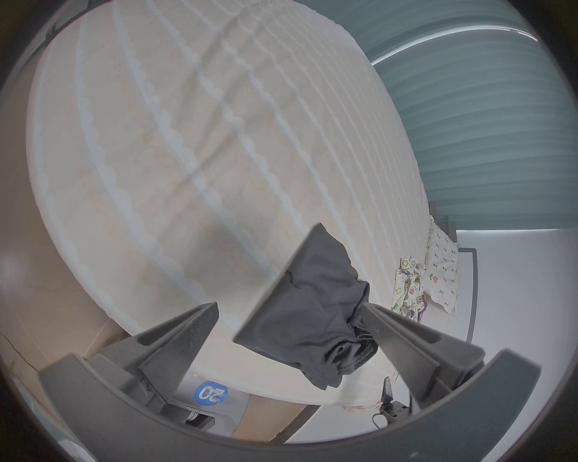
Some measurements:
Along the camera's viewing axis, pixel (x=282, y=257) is 20.2cm out.
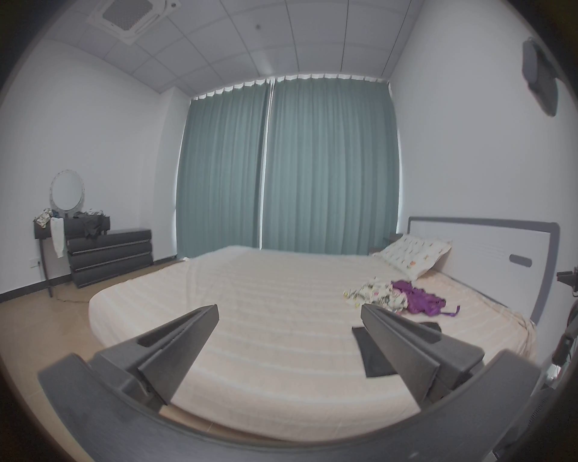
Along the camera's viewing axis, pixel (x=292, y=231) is 198.6cm out.
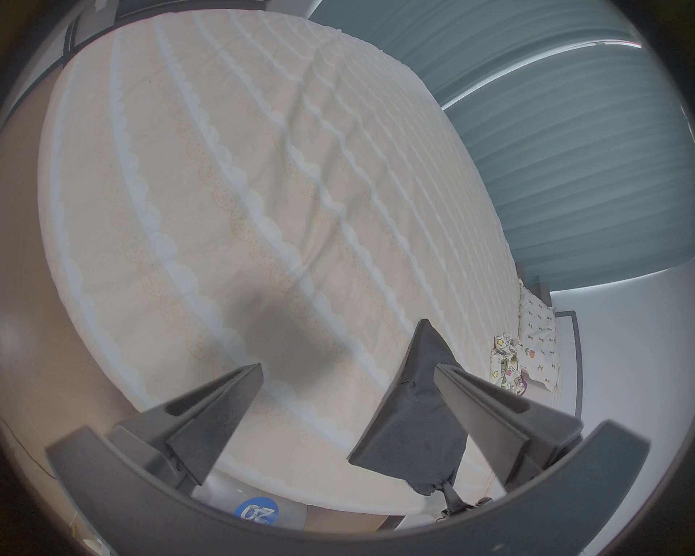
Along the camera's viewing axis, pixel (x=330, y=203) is 18.8cm out.
